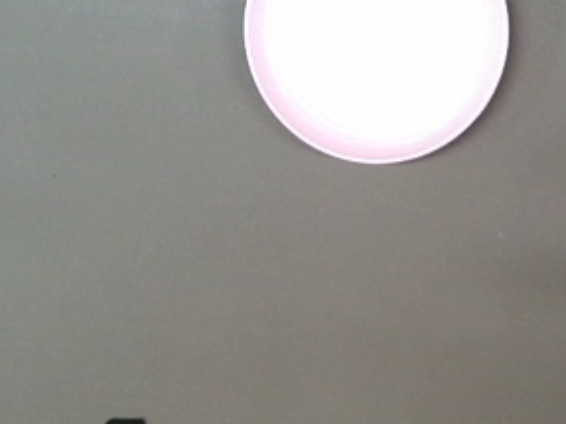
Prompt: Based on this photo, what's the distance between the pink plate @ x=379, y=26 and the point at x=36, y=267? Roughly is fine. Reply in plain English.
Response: Around 14in.

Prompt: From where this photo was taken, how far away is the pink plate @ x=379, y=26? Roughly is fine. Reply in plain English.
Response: It's 23in away.

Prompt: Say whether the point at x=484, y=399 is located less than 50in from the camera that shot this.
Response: yes

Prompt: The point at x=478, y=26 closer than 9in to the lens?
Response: no

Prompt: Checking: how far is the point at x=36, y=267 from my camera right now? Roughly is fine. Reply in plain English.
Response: 27in or so.

